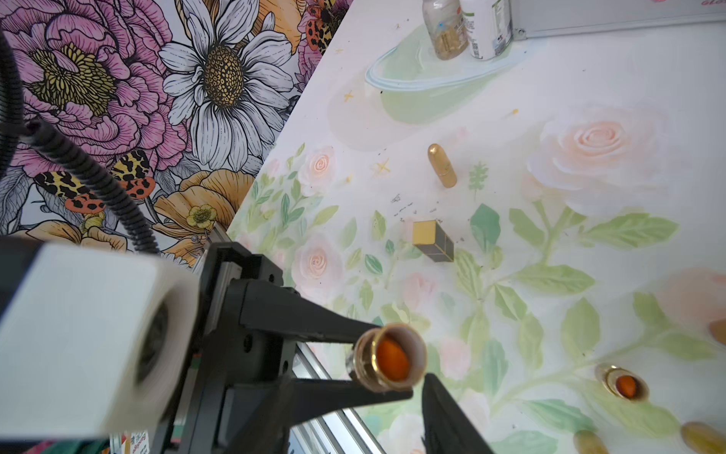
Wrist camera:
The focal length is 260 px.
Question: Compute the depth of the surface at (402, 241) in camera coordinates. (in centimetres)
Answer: 35.0 centimetres

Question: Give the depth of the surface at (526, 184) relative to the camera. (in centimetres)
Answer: 29.2 centimetres

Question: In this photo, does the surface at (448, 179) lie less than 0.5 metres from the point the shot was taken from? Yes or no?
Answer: Yes

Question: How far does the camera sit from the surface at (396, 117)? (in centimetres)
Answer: 42.3 centimetres

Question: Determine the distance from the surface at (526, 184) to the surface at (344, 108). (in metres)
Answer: 0.345 metres

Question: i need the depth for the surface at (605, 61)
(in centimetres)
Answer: 28.9 centimetres

